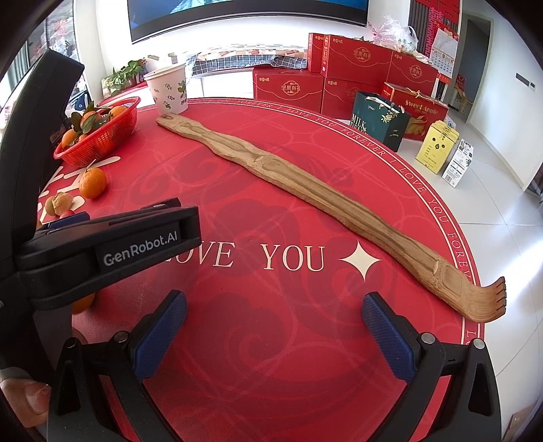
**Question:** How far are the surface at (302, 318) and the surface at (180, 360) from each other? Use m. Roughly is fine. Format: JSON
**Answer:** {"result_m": 0.07}

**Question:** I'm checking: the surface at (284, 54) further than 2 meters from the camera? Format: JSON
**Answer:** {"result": false}

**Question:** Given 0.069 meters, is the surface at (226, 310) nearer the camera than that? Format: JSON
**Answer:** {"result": false}

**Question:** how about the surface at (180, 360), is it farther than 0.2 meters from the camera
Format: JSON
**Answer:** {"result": false}

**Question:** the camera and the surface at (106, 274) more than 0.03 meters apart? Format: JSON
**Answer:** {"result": true}

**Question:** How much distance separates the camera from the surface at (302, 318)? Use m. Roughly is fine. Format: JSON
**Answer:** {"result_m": 0.11}

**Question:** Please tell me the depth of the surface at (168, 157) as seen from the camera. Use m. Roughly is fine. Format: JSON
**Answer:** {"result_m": 0.20}

